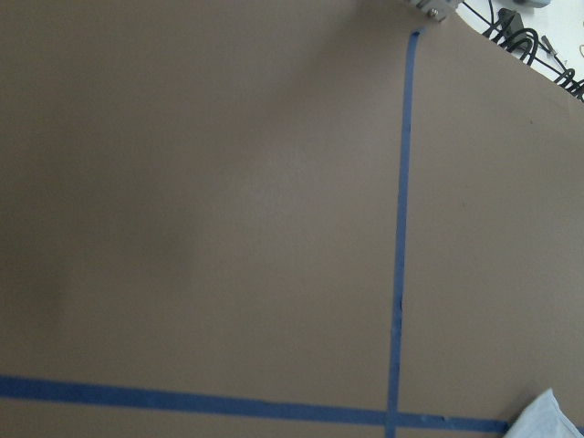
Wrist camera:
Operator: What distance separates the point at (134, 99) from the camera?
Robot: 10.1 inches.
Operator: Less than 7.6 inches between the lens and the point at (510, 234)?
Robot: No.
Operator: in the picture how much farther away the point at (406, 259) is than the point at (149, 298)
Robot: 3.9 inches.
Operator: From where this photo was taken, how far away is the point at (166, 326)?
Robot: 9.2 inches.
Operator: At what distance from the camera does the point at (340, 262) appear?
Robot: 11.9 inches.
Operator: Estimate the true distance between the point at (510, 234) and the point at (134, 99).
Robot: 13.8 inches.
